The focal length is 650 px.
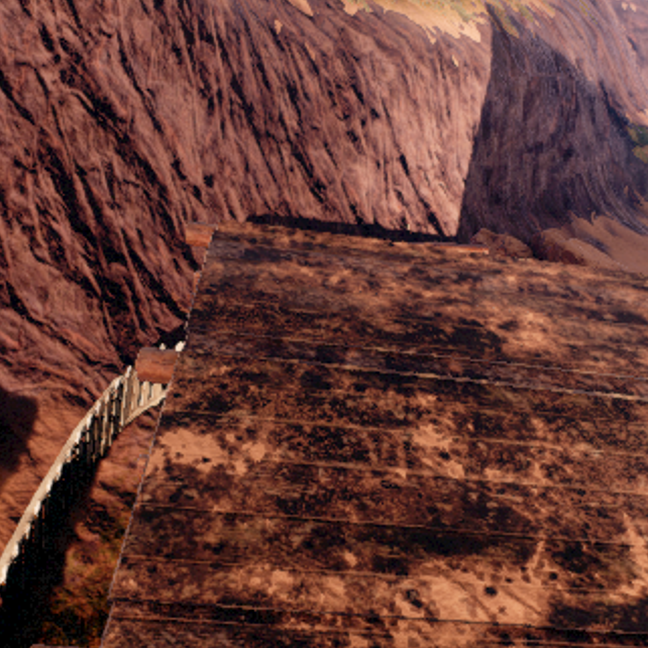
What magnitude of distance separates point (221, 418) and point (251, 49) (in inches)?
389

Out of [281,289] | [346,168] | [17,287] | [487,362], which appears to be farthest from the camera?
[346,168]

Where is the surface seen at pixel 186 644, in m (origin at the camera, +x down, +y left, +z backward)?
(1.22, 0.52, -2.37)

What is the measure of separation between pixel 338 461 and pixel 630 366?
8.21 ft

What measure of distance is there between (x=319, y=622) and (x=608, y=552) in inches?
59.1

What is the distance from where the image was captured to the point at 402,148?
14.6 m

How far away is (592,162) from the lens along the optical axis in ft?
76.2

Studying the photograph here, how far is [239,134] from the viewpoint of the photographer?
1151cm

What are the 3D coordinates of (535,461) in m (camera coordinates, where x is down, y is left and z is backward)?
(0.78, -1.19, -3.55)

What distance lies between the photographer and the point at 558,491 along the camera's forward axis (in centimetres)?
337

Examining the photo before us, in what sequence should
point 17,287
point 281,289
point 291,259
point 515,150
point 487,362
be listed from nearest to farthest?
point 487,362 < point 281,289 < point 291,259 < point 17,287 < point 515,150

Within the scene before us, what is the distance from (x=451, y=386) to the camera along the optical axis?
13.4 feet

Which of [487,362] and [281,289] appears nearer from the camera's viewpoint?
[487,362]

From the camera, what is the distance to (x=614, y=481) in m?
3.50

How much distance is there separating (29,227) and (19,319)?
1.29m

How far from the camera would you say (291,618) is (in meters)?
2.54

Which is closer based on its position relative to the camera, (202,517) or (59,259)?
(202,517)

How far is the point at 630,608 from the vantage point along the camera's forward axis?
2.79m

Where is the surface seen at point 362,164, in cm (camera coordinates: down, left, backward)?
(-330, -82, -1389)

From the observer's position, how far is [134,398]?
8.34 metres

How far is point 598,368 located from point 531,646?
7.95 feet

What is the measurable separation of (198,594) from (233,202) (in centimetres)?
941

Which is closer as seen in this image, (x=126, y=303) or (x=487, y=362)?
(x=487, y=362)
